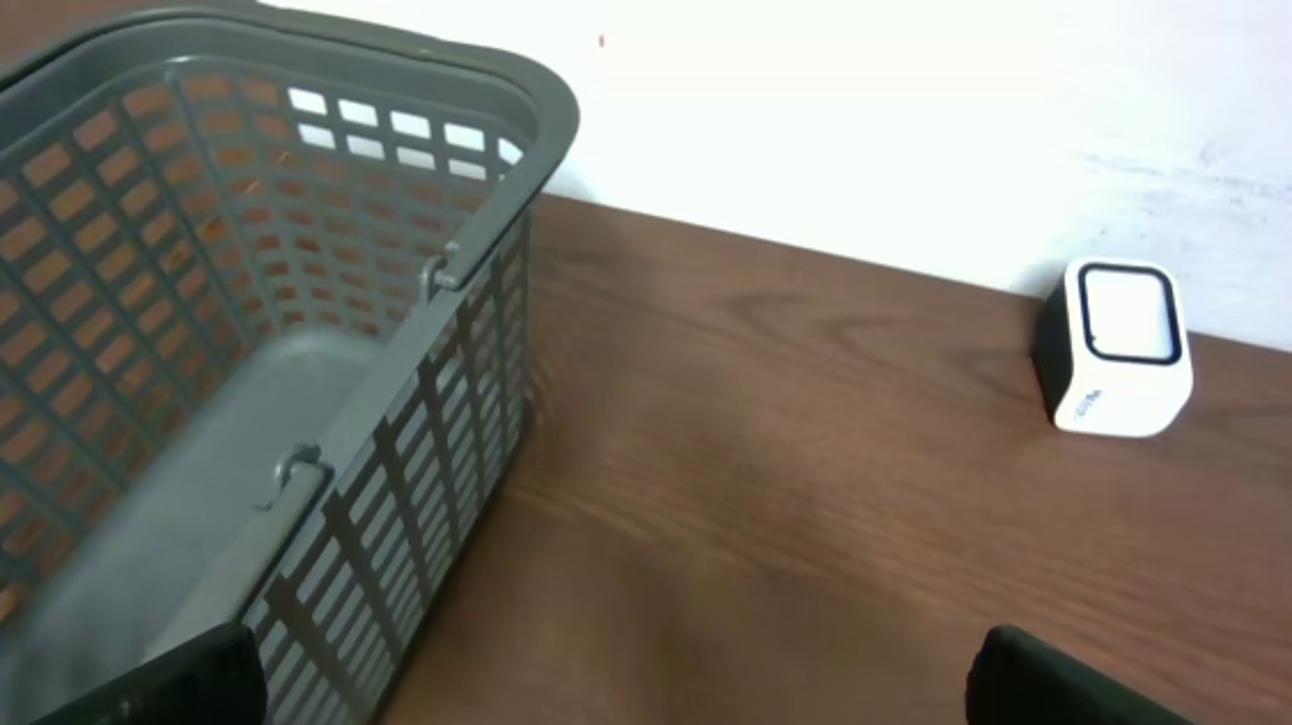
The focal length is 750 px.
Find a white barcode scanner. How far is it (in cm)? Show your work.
Location: (1114, 361)
Edge pixels: (1113, 260), (1113, 434)
Size in the image = 434 - 260 = 174 px
Physical size ~ 13.7 cm
Depth = focal length * physical size / size in the image = 750 * 13.7 / 174 = 59.1 cm
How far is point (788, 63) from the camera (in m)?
0.60
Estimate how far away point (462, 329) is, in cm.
34.6
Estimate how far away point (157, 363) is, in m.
0.50
